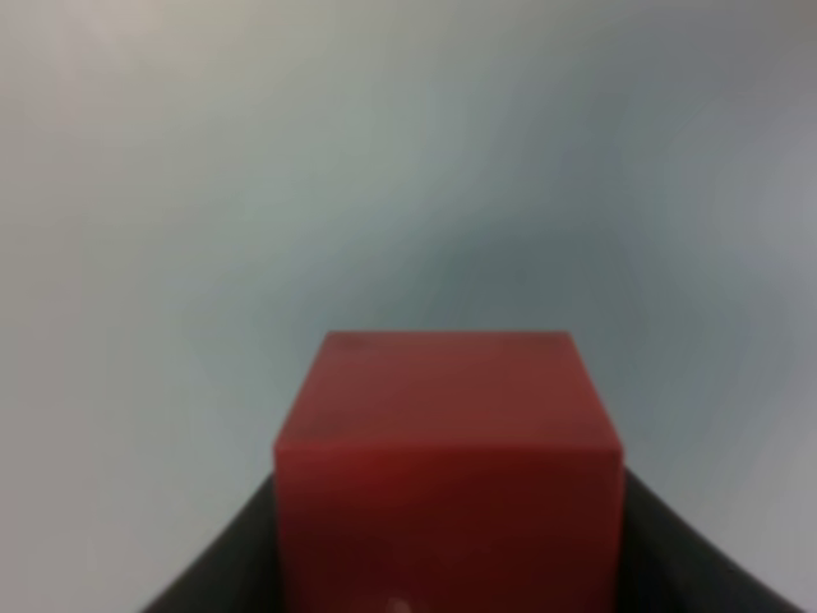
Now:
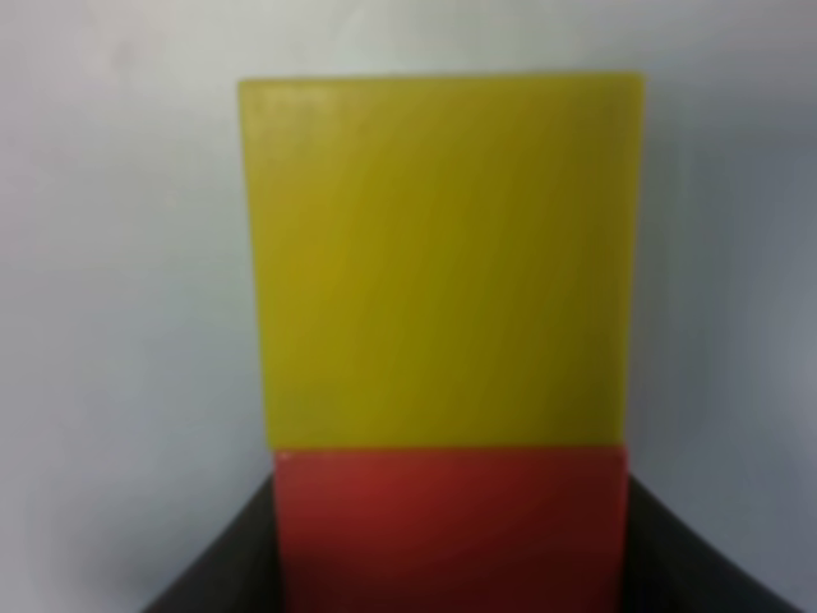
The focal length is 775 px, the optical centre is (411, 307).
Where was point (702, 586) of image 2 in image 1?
on the gripper
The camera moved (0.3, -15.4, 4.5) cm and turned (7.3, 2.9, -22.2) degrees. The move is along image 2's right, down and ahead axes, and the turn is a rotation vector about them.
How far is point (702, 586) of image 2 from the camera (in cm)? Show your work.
In image 1: it moves with the camera, so can't triangulate
Estimated depth ≈ 10.3 cm
